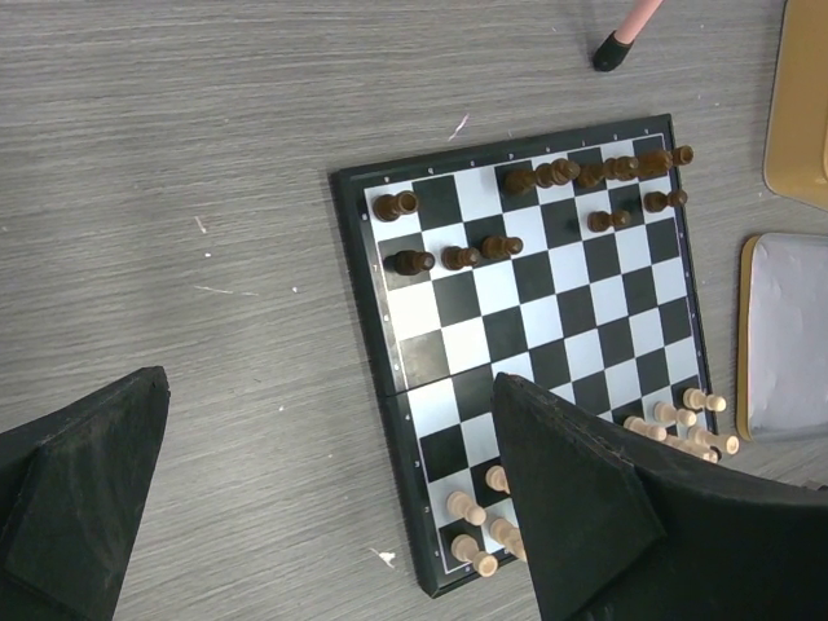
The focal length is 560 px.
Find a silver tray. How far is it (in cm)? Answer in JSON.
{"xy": [811, 277], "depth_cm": 51.3}
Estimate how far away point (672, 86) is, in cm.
44.8
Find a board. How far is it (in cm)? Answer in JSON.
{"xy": [572, 316], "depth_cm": 39.8}
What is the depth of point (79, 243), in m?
0.30
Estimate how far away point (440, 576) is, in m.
0.37
